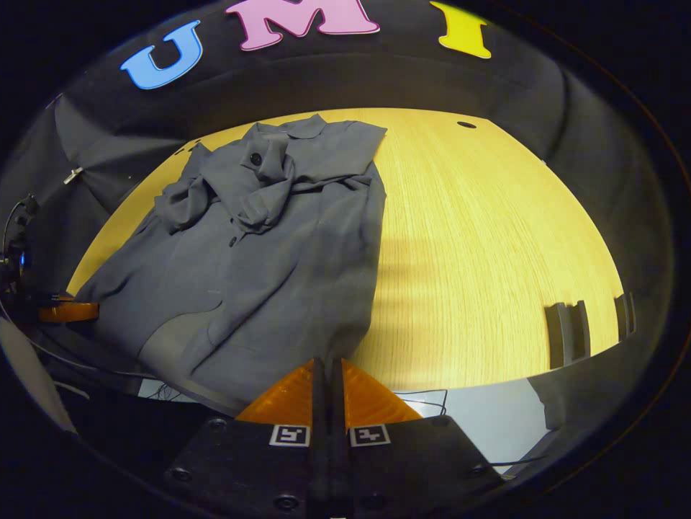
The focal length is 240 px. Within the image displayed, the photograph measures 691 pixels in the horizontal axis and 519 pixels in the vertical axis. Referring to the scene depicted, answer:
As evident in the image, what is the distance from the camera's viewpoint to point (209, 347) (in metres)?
0.154

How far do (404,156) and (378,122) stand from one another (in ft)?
0.721

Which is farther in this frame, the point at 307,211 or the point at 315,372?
the point at 307,211

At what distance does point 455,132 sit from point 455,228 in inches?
14.20

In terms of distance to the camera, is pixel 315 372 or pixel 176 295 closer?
pixel 315 372

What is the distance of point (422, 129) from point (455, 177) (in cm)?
23.0

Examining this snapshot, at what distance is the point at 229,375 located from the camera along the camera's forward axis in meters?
0.141

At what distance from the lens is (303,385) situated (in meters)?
0.098

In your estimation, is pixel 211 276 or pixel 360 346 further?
pixel 211 276

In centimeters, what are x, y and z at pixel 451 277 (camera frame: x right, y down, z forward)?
(10.2, 1.8, 20.5)

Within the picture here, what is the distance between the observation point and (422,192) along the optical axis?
11.19 inches

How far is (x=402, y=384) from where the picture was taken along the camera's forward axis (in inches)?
5.83

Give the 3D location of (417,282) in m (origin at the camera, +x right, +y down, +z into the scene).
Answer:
(0.067, 0.024, 0.204)

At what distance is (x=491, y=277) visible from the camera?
0.648 feet

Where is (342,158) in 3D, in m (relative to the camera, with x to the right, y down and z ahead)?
(-0.001, -0.171, 0.318)

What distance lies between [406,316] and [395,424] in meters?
0.129

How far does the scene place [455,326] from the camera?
174 millimetres

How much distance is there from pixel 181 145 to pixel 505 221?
105.1cm

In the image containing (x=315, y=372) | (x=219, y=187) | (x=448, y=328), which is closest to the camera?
(x=315, y=372)

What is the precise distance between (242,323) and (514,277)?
10.43 inches

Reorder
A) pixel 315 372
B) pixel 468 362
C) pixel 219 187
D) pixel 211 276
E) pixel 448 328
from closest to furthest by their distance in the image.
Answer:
pixel 315 372 < pixel 468 362 < pixel 448 328 < pixel 211 276 < pixel 219 187

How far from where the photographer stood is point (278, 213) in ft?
0.794

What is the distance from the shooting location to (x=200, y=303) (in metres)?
0.187
